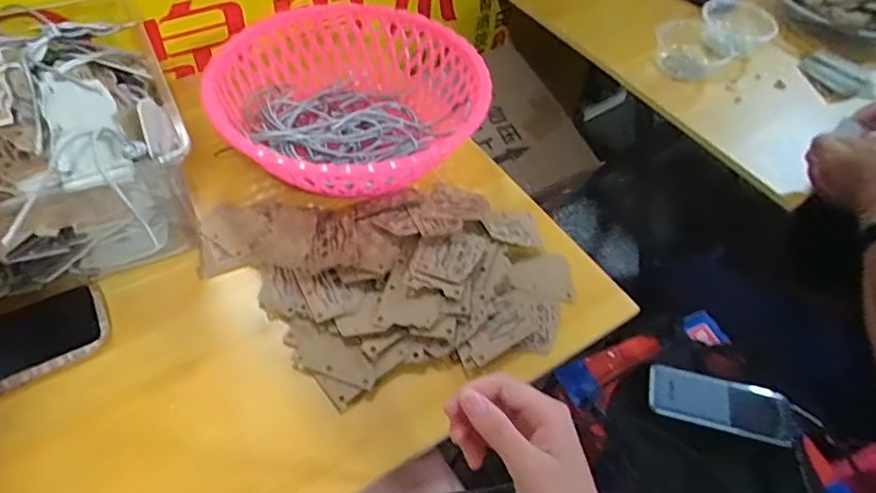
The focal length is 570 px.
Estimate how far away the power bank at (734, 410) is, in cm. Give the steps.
Endpoints: (649, 387), (798, 424)
True size ≈ 14.6 cm
Size in pixels = √((798 - 649)² + (424 - 387)²) = 154 px
Distance = focal length × true size / size in pixels = 570 × 14.6 / 154 = 54.0 cm
